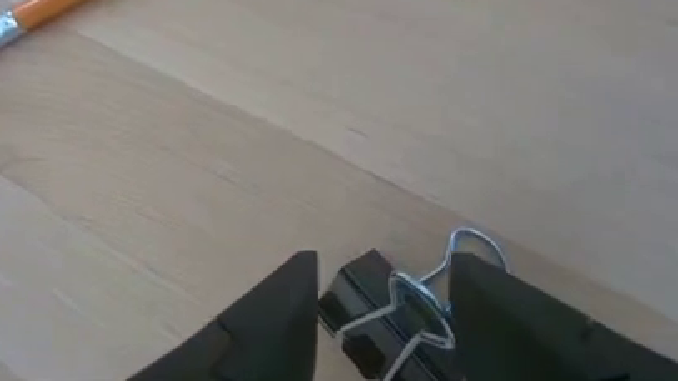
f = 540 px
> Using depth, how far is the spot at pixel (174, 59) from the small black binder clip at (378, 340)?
9.3 cm.
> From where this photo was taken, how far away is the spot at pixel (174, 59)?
15.0 cm.
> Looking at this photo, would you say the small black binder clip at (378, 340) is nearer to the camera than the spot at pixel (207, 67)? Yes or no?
Yes.
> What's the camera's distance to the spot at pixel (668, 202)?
11.0 cm.
